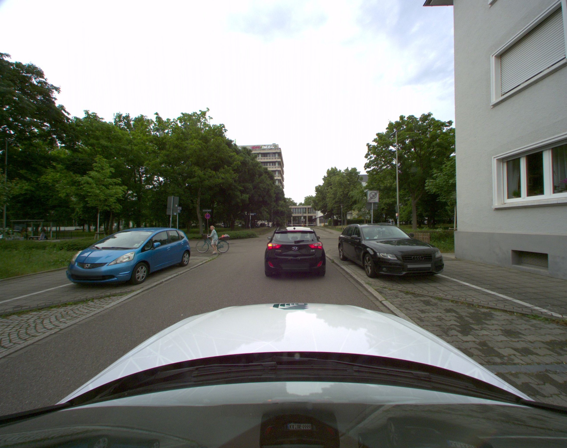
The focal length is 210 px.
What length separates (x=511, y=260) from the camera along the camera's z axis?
6.01 m

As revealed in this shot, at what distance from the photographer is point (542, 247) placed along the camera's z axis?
522 centimetres

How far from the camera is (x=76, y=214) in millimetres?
29574

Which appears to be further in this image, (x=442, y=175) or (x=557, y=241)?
(x=442, y=175)

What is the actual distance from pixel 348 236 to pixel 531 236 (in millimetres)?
4641

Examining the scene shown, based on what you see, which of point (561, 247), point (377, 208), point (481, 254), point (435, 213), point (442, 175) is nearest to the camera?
point (561, 247)

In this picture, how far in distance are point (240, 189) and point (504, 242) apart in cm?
2578

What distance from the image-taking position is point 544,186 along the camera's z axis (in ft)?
17.6

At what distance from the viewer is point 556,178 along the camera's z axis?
5.43m

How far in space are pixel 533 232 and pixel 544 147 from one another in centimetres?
215

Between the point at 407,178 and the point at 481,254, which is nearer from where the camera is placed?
the point at 481,254

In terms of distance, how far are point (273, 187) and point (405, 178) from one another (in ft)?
56.3

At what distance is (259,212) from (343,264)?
40371mm

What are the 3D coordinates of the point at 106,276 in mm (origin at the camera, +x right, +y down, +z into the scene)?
(-4505, 1328, 5280)

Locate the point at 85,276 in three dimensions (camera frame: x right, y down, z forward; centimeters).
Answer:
(-496, 130, 521)

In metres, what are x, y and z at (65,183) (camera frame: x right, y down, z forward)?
(-28.71, -5.06, 27.43)

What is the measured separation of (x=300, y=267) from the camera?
5696 mm

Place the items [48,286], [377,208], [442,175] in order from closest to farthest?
1. [48,286]
2. [442,175]
3. [377,208]

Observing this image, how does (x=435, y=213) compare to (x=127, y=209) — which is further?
(x=435, y=213)

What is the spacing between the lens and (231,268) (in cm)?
764

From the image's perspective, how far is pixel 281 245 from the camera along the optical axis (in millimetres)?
5845

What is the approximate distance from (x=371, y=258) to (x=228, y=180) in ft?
68.3

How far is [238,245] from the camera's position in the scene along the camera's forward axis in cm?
1585
